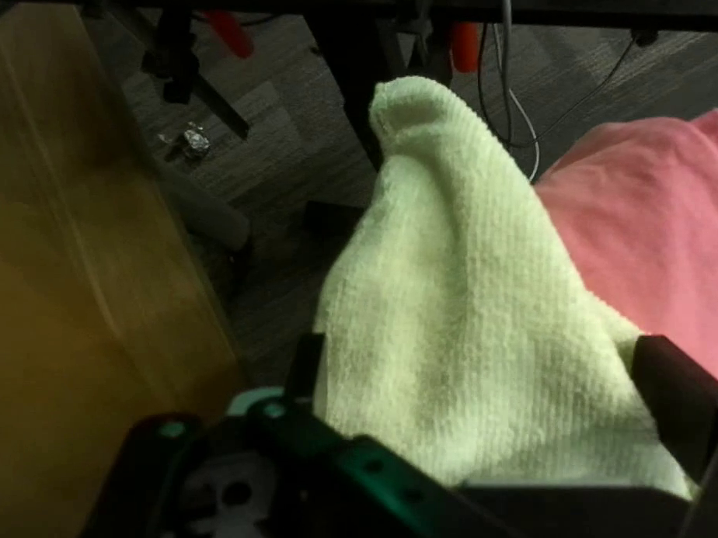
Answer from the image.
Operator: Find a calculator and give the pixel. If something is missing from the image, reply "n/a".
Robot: n/a
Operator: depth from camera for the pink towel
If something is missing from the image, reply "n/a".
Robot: roughly 16.8 centimeters
